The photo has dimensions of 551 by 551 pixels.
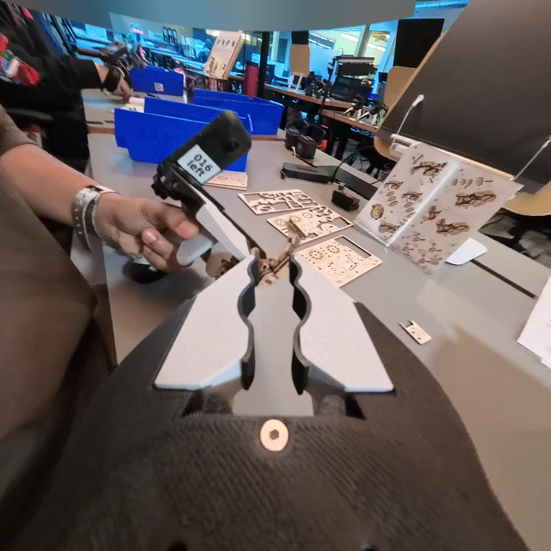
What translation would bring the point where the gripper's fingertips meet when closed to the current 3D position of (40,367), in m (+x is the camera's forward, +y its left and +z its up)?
(0.016, 0.172, -0.082)

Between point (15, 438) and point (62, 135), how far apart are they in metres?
1.154

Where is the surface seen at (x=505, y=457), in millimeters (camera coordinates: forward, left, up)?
(198, -196, -156)

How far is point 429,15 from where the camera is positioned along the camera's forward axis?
493.8 cm

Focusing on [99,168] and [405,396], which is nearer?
[405,396]

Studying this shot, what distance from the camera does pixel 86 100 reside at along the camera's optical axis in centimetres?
86.7

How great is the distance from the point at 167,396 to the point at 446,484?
63mm

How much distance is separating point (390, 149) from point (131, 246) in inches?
18.68

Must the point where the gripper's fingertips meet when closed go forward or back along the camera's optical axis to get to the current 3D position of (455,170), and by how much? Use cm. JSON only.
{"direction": "forward", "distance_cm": 21.0}

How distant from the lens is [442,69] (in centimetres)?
40.5

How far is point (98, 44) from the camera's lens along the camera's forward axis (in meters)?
3.294

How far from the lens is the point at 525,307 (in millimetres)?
364

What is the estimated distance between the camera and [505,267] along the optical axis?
454mm

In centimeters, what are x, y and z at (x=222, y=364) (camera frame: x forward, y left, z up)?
(6.9, 1.6, -2.6)

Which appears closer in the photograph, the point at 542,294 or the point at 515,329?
the point at 515,329

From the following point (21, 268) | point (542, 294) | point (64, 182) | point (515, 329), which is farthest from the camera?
point (542, 294)

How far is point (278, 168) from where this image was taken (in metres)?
0.674

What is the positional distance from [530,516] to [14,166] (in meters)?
0.575

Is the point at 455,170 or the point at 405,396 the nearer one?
the point at 405,396

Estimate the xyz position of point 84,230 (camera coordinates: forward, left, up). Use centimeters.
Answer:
(27.2, 22.5, 5.3)

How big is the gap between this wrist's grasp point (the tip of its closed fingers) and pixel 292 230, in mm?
39

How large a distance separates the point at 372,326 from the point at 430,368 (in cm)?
23.3

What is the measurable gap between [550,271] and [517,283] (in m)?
0.134

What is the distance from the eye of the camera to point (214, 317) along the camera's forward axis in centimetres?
8.6

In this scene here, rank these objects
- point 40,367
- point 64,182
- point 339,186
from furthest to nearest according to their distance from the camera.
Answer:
1. point 339,186
2. point 64,182
3. point 40,367

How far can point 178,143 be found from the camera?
1.705ft

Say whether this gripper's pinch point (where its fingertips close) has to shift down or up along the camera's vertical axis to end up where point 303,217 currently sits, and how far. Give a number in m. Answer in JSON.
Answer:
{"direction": "up", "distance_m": 0.103}
